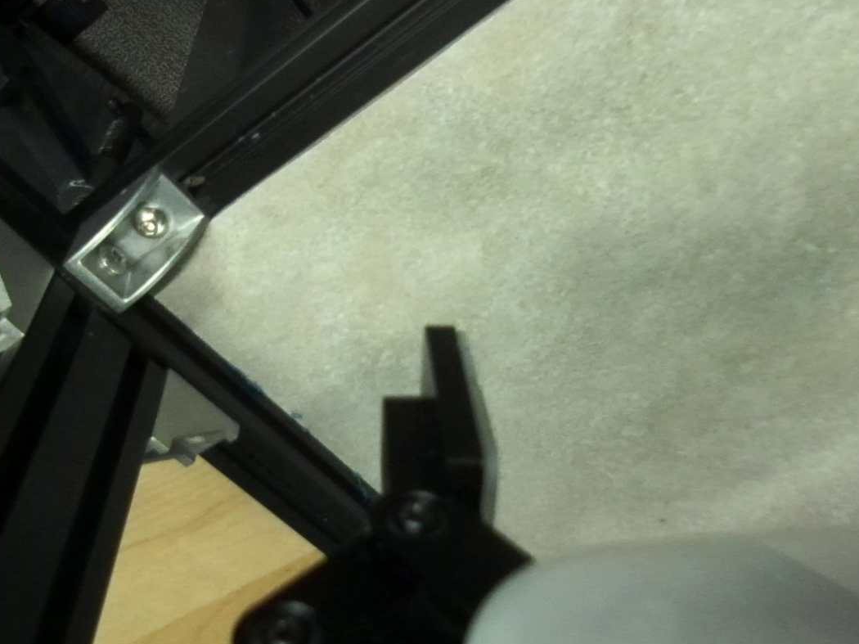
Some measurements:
The metal bracket has a width of 2.0 centimetres.
Taking its longest dimension, the metal bracket measures about 3.5 centimetres.
